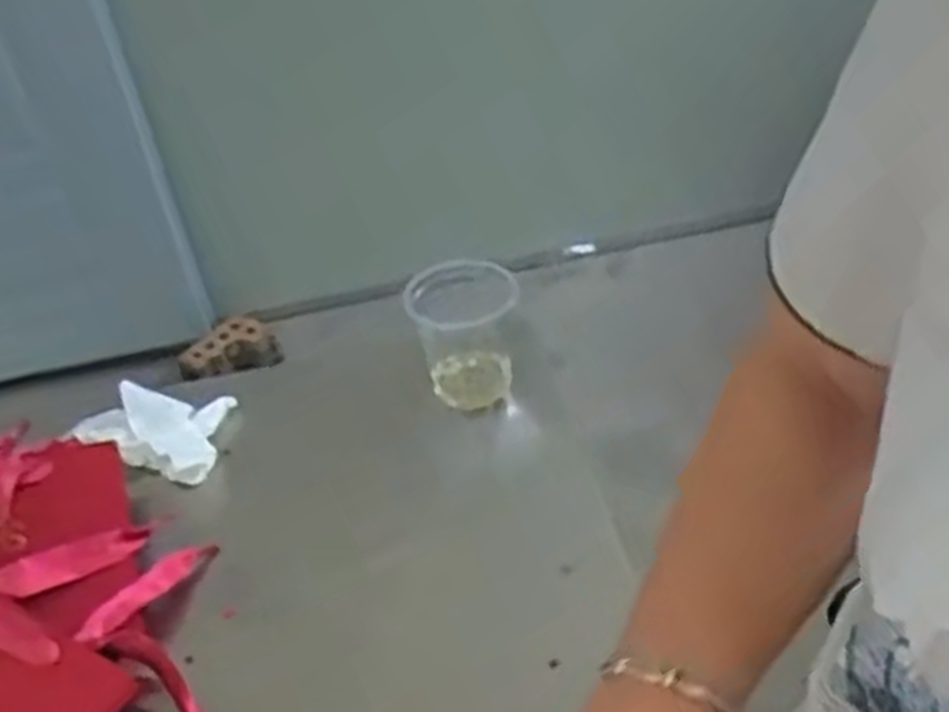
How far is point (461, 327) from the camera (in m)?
0.659
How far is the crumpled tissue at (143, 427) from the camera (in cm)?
69.2
